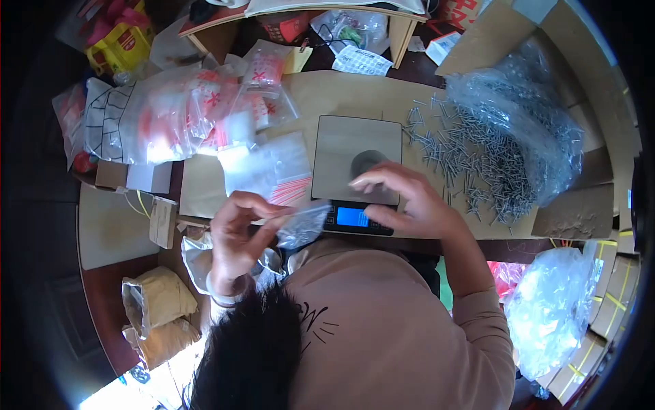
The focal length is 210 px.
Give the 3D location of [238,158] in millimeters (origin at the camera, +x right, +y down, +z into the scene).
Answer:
(-188, -95, 406)

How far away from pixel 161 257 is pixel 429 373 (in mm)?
1382

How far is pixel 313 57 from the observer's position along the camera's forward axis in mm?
412

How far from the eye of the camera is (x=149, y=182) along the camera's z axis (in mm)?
371

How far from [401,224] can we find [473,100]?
403 millimetres

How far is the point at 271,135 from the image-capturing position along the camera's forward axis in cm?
41.1

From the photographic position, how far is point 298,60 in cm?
41.8

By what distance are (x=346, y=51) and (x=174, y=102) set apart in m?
0.366

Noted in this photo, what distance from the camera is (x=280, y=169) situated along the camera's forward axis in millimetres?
412

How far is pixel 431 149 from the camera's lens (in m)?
0.397

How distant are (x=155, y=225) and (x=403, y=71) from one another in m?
0.905

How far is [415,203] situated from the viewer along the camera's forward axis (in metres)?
0.212

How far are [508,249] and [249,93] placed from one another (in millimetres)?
730

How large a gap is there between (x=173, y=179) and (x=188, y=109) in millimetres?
225

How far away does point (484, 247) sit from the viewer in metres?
0.407

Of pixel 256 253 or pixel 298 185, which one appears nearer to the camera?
pixel 256 253

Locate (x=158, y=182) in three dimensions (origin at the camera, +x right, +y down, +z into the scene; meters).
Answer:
(-0.424, -0.052, 0.395)

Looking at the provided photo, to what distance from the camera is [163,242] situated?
22.07 inches

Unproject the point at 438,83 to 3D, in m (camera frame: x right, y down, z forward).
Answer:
(0.272, -0.296, 0.404)
